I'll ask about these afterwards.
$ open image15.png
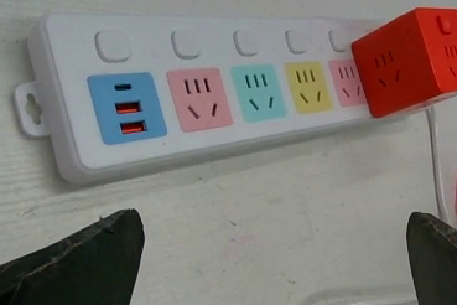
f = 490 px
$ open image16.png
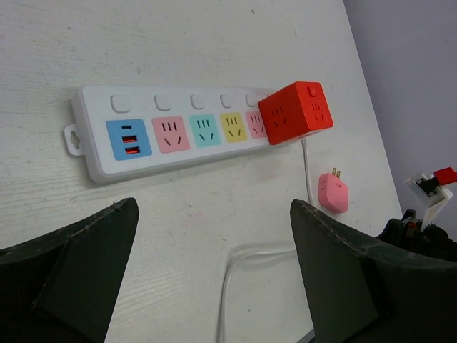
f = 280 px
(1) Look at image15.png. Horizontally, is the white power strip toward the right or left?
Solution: left
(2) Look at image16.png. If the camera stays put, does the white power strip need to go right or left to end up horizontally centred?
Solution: right
